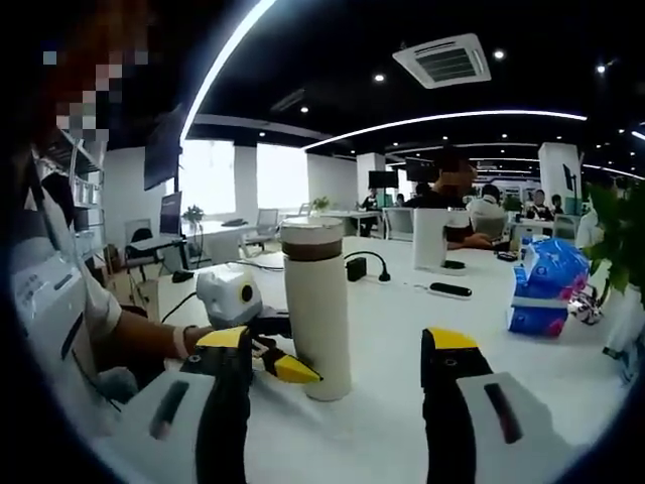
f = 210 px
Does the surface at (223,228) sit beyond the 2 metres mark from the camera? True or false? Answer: true
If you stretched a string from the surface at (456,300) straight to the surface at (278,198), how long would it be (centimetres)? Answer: 550.0 centimetres
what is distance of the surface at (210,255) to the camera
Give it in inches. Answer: 103.8 inches
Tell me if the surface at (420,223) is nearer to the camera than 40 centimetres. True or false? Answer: false
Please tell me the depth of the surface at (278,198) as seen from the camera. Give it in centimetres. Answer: 552.4 centimetres
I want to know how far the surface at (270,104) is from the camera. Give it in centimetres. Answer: 344.3 centimetres
